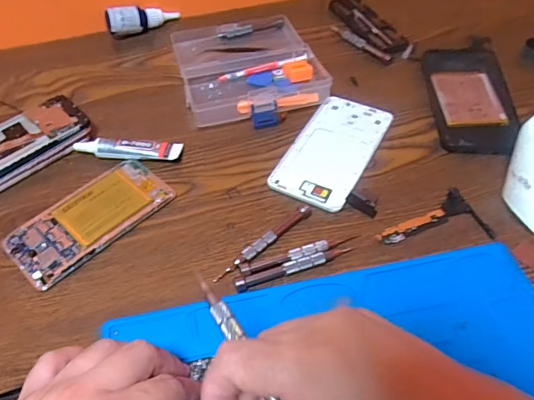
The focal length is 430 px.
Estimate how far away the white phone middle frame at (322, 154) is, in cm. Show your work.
Opposite edges: (358, 102), (301, 201)
Real size ≈ 11.0 cm
Size in pixels = √((358 - 301)² + (201 - 102)²) = 114 px
Depth = focal length · real size / size in pixels = 430 · 11.0 / 114 = 41.5 cm
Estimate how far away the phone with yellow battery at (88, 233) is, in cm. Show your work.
Opposite edges: (19, 269), (154, 173)
Real size ≈ 14.6 cm
Size in pixels = √((154 - 19)² + (269 - 173)²) = 166 px
Depth = focal length · real size / size in pixels = 430 · 14.6 / 166 = 37.8 cm
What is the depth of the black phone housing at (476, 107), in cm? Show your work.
Opposite edges: (470, 47), (470, 153)
Real size ≈ 11.1 cm
Size in pixels = 153 - 47 = 106 px
Depth = focal length · real size / size in pixels = 430 · 11.1 / 106 = 45.0 cm
